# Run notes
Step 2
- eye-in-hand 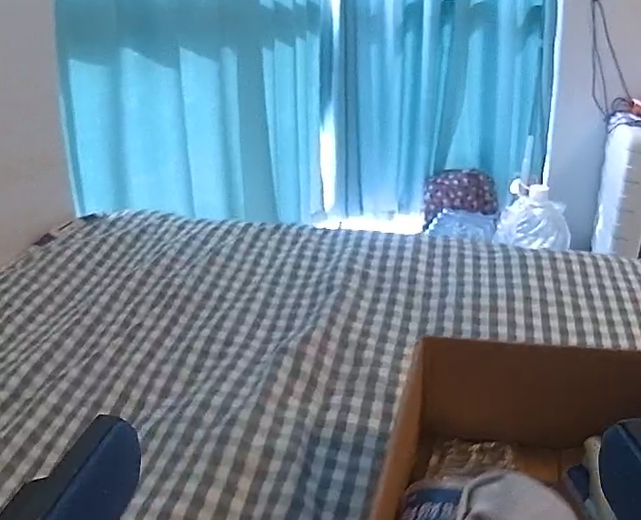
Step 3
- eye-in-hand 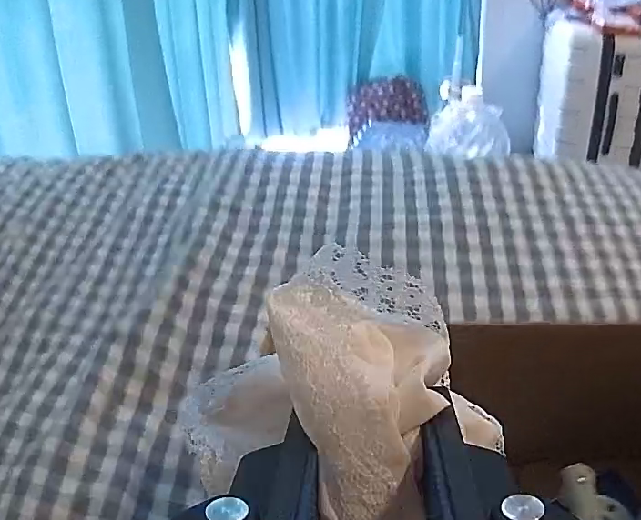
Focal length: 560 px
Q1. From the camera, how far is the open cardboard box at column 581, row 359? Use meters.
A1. 0.222

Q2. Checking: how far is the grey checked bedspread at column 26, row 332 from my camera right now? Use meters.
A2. 0.383

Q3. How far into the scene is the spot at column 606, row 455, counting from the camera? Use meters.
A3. 0.258

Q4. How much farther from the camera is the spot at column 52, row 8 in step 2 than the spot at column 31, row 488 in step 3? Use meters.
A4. 0.450

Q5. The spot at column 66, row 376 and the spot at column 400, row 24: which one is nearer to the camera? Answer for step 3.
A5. spot at column 66, row 376

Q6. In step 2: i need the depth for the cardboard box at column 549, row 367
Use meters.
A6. 0.380

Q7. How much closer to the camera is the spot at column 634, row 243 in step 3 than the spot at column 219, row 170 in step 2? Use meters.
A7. 1.020

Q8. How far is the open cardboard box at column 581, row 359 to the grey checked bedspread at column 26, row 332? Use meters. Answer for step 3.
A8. 0.374

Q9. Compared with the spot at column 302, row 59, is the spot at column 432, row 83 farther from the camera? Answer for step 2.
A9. yes

